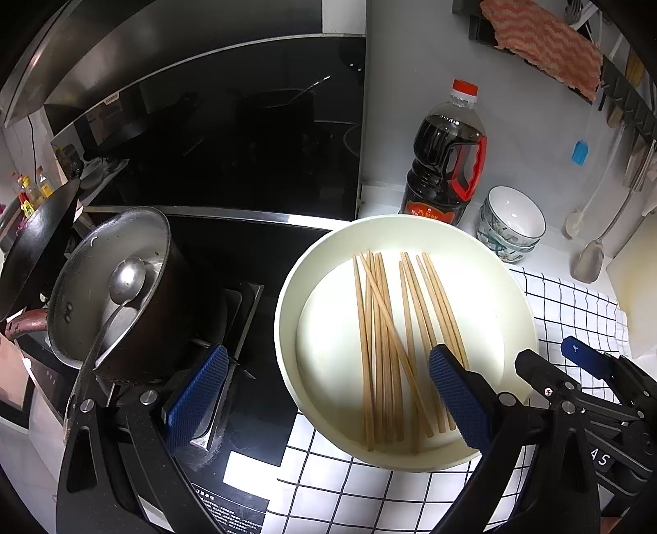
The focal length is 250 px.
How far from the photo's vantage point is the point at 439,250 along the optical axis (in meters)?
0.327

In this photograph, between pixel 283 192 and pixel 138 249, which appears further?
pixel 283 192

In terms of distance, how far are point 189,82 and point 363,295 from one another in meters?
0.394

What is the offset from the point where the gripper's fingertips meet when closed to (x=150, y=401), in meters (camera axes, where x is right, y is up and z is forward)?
(-0.058, -0.007, -0.070)

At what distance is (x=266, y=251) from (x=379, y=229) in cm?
17.7

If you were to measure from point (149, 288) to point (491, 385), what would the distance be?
0.431m

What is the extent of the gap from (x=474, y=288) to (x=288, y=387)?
0.275 m

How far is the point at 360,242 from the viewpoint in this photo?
0.323 meters

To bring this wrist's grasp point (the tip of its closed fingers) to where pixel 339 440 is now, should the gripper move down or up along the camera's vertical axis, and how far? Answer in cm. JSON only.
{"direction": "down", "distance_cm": 10.0}

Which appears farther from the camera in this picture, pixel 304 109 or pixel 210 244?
pixel 210 244

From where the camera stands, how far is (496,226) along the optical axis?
31.7 cm

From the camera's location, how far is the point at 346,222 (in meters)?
0.403

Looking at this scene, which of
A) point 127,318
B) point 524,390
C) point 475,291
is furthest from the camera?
point 475,291

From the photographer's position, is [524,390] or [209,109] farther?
[209,109]

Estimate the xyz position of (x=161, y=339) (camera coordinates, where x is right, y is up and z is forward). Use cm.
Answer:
(-14.8, -5.7, 18.4)

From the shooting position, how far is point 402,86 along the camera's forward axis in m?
0.279

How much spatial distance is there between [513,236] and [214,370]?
391mm

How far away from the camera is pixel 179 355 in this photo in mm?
216

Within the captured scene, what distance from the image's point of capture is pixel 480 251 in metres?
0.286

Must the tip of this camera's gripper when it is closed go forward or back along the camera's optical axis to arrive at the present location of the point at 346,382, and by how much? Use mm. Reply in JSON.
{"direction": "forward", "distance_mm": 114}

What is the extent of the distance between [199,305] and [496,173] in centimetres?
49.2

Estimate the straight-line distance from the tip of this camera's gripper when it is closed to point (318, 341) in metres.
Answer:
0.146

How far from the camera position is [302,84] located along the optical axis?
0.785 ft

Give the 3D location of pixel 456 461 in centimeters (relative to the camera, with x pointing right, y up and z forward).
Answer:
(10.4, -15.1, 14.4)

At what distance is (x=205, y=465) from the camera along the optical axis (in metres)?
0.195

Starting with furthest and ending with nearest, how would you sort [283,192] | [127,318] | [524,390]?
[283,192]
[127,318]
[524,390]

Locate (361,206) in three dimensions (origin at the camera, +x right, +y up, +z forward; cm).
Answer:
(6.0, 12.3, 44.2)
